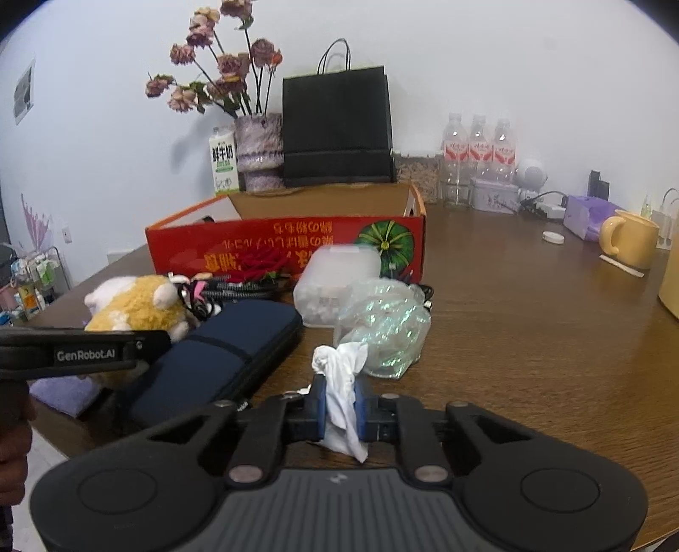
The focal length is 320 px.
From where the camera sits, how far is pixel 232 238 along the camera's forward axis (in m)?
0.312

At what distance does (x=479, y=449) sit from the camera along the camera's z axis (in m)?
0.062

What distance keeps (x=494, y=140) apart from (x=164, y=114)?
1.001m

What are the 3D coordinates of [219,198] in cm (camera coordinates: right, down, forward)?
(-20.7, -18.5, 49.0)

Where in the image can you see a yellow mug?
(628,242)

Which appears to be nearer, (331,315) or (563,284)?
(331,315)

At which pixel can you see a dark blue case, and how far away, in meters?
(212, 353), 0.183 meters

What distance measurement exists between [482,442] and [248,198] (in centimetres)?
54.0

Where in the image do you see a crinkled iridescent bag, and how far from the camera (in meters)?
(382, 327), 0.178 meters

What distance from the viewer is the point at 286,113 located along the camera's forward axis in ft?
2.088

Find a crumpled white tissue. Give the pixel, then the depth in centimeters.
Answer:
[342, 382], 13.1 centimeters

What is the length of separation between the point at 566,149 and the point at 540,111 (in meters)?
0.119

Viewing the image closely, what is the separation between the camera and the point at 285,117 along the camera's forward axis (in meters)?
0.642

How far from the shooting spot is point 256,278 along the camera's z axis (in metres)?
0.263

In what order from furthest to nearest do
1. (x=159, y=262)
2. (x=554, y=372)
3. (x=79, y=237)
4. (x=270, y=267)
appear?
(x=79, y=237) > (x=159, y=262) > (x=270, y=267) > (x=554, y=372)

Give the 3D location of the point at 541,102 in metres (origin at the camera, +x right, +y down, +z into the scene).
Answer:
(0.507, -0.515, 0.550)

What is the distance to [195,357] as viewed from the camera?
0.590 ft

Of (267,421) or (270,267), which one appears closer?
(267,421)

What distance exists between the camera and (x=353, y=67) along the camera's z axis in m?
0.631

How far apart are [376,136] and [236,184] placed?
392mm

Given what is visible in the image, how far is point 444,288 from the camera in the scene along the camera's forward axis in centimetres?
30.0
